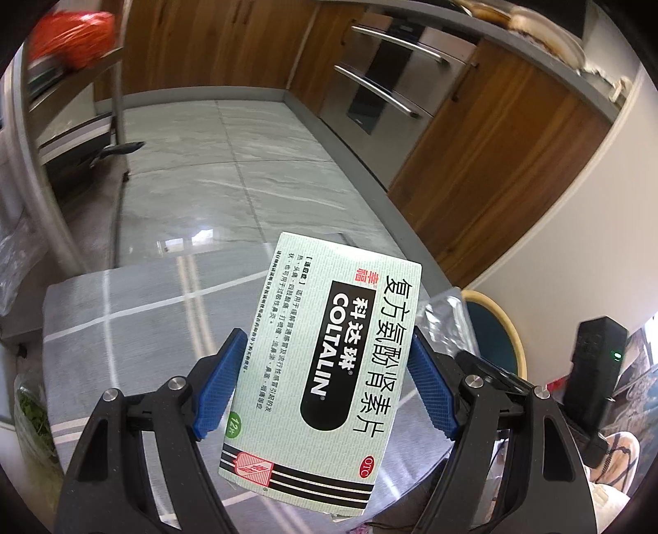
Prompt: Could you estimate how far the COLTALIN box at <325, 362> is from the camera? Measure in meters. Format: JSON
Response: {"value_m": 0.099}

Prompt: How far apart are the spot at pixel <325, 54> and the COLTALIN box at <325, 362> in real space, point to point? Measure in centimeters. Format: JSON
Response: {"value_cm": 136.7}

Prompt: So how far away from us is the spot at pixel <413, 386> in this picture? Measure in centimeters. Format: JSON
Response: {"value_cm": 31.2}

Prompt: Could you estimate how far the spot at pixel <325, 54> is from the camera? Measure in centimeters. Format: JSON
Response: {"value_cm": 90.9}

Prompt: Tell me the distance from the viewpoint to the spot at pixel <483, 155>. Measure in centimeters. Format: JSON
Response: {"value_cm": 50.6}

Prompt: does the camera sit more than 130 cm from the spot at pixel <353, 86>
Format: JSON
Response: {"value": false}

